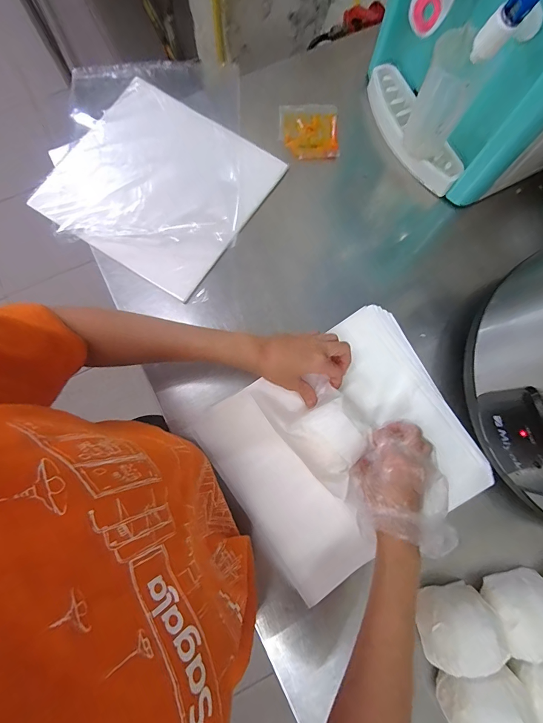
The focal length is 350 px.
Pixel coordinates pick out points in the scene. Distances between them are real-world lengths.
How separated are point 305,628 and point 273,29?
1386 mm

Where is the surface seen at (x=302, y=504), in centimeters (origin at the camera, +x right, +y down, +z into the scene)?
(3.8, 17.6, 42.9)

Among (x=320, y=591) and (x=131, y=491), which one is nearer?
(x=131, y=491)

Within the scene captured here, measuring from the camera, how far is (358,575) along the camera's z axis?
0.408m

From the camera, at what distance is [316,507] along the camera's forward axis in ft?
1.401

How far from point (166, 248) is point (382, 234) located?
0.405m

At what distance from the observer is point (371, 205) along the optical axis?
0.640 m

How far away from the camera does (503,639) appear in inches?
14.23

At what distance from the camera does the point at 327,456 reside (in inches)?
15.42

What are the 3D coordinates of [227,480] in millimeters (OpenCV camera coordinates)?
(-54, 146, 430)

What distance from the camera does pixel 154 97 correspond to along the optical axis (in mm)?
514

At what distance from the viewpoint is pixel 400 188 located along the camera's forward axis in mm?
565

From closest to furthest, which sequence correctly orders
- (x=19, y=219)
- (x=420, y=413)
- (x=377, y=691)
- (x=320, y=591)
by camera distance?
(x=377, y=691) → (x=320, y=591) → (x=420, y=413) → (x=19, y=219)

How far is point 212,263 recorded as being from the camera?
1.569 feet

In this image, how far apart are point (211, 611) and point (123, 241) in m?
0.442

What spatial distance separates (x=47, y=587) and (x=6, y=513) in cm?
4.1

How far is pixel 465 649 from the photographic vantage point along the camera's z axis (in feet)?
1.161

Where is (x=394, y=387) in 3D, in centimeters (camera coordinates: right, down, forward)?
(16.1, 3.4, 45.8)

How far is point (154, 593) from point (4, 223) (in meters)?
1.806

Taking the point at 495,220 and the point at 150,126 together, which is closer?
the point at 150,126

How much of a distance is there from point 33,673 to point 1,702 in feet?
0.042

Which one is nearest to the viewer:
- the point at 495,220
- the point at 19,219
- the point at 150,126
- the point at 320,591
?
the point at 320,591

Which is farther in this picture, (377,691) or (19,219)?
(19,219)
